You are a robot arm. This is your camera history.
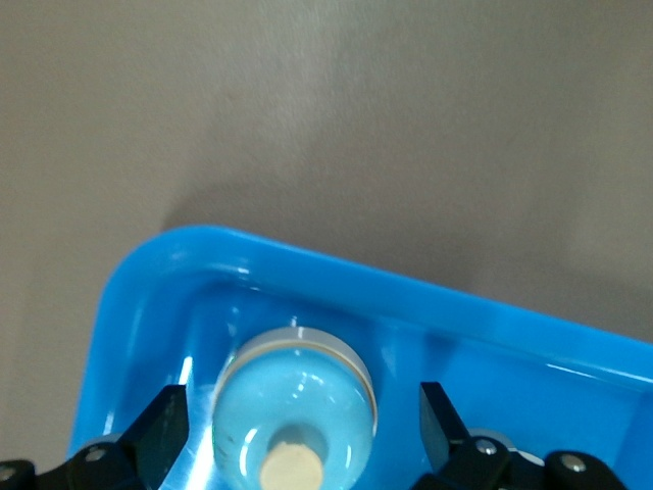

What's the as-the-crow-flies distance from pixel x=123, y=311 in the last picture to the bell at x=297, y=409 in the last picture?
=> ~0.063 metres
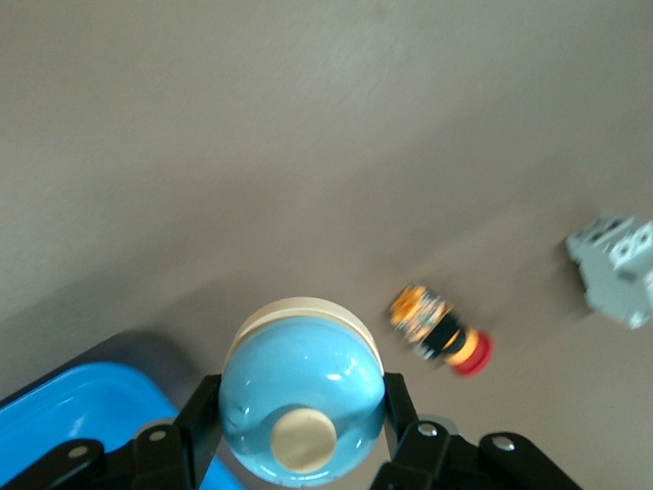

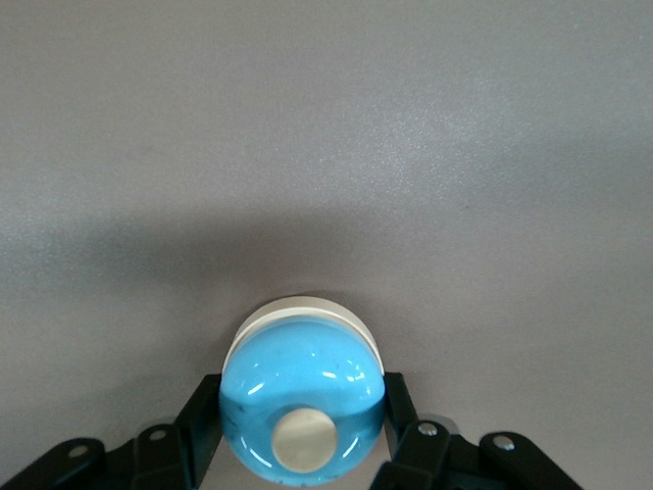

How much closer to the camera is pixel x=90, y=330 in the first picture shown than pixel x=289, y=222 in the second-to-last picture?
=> 0.113 metres
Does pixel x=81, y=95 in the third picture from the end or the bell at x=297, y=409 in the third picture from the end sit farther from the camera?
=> Pixel x=81, y=95 in the third picture from the end
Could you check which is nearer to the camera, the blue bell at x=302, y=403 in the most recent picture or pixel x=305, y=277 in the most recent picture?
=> The blue bell at x=302, y=403 in the most recent picture
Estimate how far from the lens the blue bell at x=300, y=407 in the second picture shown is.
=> ~0.117 metres
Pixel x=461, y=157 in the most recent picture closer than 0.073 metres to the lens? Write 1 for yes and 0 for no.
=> 0
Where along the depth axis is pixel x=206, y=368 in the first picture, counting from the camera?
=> ~0.159 metres
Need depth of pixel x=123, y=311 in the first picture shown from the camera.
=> ~0.125 metres
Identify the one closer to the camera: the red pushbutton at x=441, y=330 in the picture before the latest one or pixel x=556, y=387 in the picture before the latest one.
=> The red pushbutton at x=441, y=330 in the picture before the latest one
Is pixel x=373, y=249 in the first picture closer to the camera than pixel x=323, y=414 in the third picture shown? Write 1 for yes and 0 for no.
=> 0
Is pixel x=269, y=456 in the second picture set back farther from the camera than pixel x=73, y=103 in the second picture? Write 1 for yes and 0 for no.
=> 0
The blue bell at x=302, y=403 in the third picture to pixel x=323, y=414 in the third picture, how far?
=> ~0.007 metres
